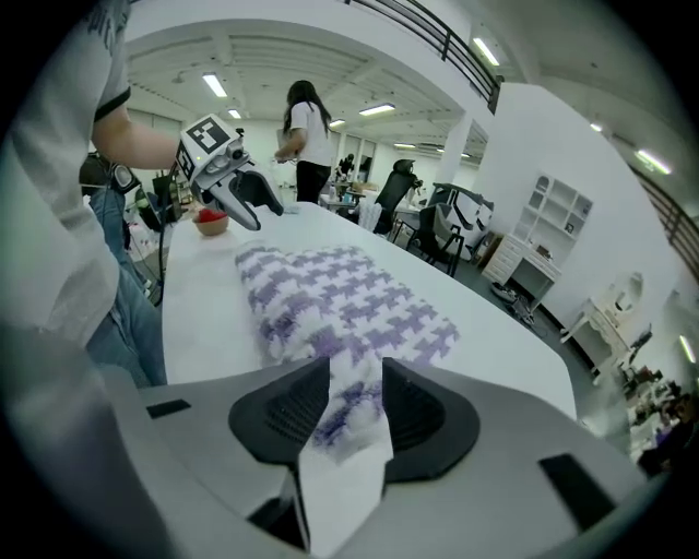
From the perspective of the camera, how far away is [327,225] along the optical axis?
21.53 inches

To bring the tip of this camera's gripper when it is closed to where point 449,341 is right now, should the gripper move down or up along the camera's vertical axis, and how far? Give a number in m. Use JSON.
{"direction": "down", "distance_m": 0.053}

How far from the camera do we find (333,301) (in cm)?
26.4

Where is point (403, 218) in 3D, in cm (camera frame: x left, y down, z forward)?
(-69.9, -80.3, 213.8)

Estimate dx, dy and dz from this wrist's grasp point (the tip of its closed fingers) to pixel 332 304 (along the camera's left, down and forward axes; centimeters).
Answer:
(2.5, -1.0, 15.4)

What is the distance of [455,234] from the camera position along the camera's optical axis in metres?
1.382

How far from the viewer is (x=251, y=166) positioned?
0.734ft

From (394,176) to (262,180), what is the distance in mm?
1835

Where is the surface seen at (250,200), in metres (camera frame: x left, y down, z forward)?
(0.198, -0.150, 0.274)

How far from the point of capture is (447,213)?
1.774 metres

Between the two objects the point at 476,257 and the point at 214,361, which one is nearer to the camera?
the point at 214,361

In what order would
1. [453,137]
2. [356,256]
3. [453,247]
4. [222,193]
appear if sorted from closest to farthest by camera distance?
[222,193], [356,256], [453,247], [453,137]

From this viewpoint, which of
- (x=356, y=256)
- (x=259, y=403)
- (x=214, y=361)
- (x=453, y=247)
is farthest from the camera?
(x=453, y=247)

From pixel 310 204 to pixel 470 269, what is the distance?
2.660m

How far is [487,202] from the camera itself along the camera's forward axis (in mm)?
2113

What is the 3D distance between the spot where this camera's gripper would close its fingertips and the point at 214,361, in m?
0.178

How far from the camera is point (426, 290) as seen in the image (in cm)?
34.6

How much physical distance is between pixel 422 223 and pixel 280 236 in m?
1.836

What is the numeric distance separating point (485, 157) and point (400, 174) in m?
2.444

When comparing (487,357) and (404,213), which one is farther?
(404,213)

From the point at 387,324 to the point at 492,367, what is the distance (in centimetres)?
20.3

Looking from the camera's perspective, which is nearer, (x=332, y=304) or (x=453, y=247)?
(x=332, y=304)

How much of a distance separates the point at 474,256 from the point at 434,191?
128.8 centimetres

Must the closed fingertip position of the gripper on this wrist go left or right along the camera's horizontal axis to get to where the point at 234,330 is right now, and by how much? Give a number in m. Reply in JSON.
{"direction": "left", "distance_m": 0.159}

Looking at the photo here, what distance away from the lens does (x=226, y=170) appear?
7.60 inches

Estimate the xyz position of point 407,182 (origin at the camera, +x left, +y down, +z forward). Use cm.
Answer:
(-54.8, -93.8, 146.0)

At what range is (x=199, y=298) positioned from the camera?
0.717 ft
